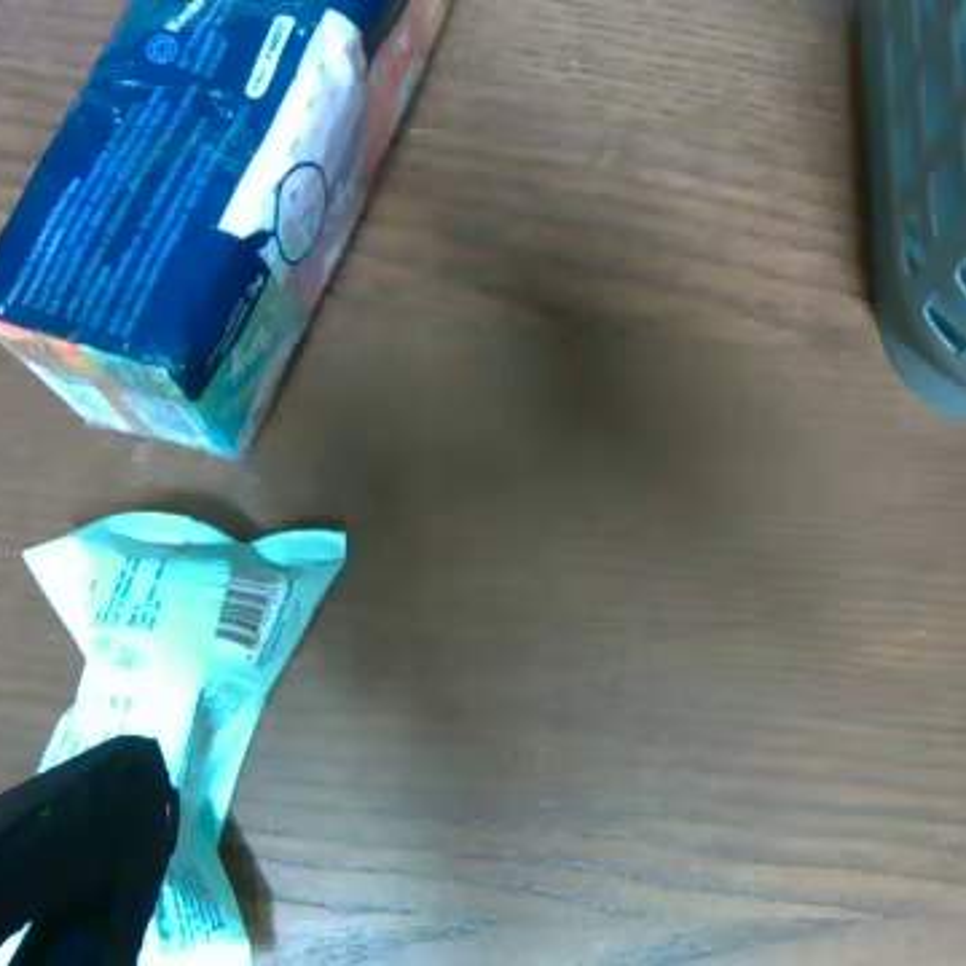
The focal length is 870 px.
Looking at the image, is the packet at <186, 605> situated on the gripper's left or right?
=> Left.
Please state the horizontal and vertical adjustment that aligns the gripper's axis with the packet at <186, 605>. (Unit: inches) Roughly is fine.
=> Left 4 in, then down 2 in.
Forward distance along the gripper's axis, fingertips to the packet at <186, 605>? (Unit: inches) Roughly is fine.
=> About 4 in.
